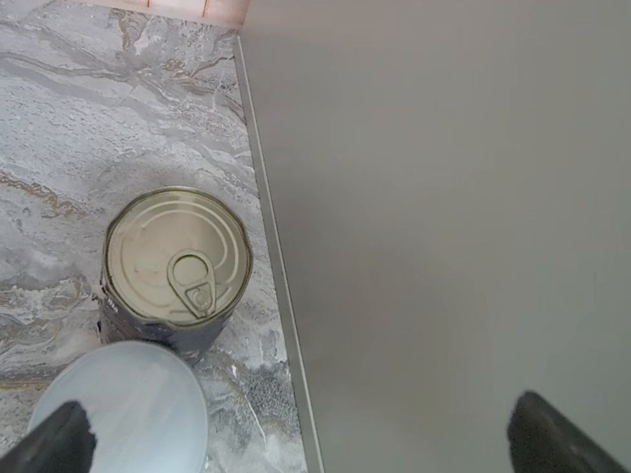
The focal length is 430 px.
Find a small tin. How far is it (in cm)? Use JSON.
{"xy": [177, 253], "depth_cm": 21.6}
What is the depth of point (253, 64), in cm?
42.3
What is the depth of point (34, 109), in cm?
35.3
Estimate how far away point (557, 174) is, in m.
0.134
